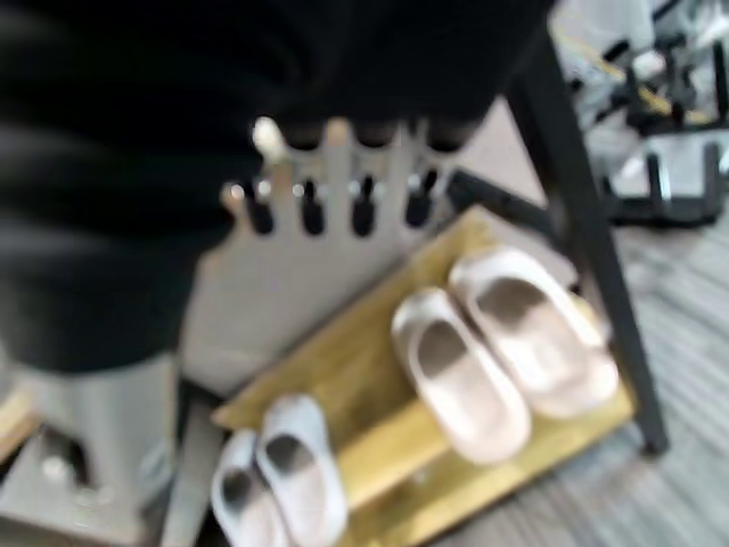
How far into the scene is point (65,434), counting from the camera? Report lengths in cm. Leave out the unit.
9.4
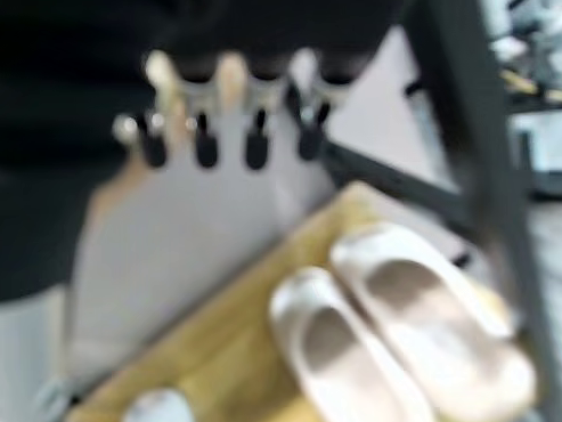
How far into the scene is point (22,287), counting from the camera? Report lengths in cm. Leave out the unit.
10.0
